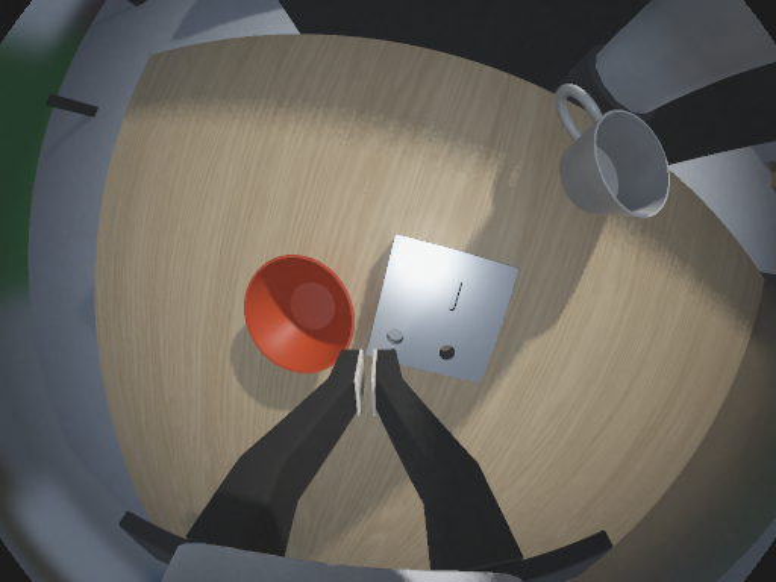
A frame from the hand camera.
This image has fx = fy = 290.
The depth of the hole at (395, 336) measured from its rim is 10 millimetres.
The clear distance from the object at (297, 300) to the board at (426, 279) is 18 millimetres.
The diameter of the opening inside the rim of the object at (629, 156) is 75 millimetres.
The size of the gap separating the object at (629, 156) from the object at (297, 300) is 187 millimetres.
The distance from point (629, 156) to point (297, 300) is 316 millimetres.
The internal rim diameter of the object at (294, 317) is 87 millimetres.
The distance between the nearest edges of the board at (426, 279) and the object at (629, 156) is 79 millimetres.
